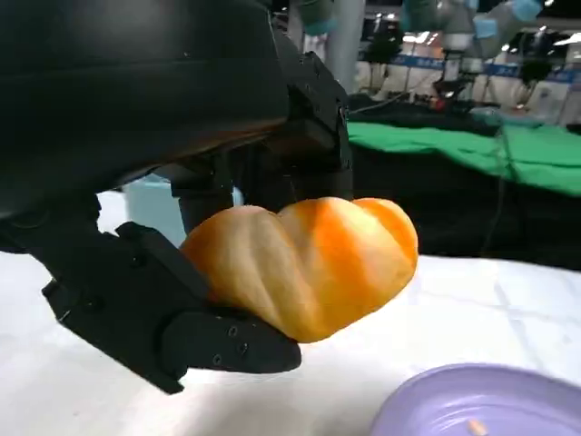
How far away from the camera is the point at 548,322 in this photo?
330mm

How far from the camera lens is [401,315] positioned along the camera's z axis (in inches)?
12.50

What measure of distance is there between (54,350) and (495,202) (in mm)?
623

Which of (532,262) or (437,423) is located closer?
(437,423)

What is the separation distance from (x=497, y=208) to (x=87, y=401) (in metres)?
0.61

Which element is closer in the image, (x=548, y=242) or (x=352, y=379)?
(x=352, y=379)

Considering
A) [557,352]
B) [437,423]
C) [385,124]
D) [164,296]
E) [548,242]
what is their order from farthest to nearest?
[385,124]
[548,242]
[557,352]
[437,423]
[164,296]

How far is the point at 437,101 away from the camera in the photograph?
39.92 inches

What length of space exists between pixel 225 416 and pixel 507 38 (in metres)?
1.21

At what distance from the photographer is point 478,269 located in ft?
1.38

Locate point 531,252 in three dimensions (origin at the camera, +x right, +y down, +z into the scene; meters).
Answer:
(0.400, 0.057, 0.600)

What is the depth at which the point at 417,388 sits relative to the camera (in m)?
0.21

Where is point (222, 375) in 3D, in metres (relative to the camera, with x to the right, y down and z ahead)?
(-0.047, 0.103, 0.233)

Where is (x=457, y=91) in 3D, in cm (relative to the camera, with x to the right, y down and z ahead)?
(44.9, -35.5, 98.1)

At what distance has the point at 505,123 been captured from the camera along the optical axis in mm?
1079

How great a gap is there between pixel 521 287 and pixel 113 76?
44.3 cm

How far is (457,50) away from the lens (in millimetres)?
914

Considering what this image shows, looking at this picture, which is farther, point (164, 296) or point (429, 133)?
point (429, 133)

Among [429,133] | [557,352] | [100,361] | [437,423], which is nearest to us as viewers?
[437,423]

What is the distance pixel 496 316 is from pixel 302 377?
204 millimetres

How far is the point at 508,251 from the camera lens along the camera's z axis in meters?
0.61

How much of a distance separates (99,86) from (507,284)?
1.428ft

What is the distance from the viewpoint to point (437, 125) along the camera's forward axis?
873 millimetres
